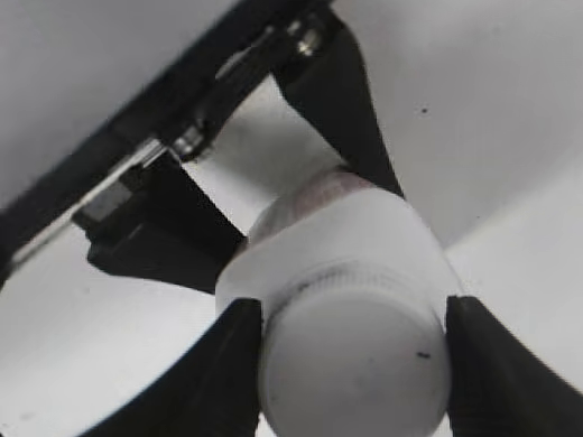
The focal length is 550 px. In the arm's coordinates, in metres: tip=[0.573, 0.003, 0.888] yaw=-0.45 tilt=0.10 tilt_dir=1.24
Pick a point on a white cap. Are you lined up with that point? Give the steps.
White cap: at (353, 380)
Where the gripper would land: (355, 339)
Offset right in the picture ≈ -0.001 m
Offset up in the picture ≈ -0.002 m
Picture right, in the arm's axes = (cos(yaw), sin(yaw)) = (cos(-0.45), sin(-0.45)) = (0.900, -0.435)
Picture up, in the arm's axes = (-sin(yaw), cos(yaw)) = (0.435, 0.900)
Move = offset right × picture right + offset up × picture up = -0.001 × (0.900, -0.435) + (-0.002) × (0.435, 0.900) = (-0.002, -0.001) m
Goal = tip + move = (0.573, 0.003) + (-0.002, -0.001) = (0.571, 0.002) m
Distance to move = √((-0.002)² + (-0.001)²) = 0.002 m
Lined up (within 0.02 m)? 0.002 < 0.02, so yes
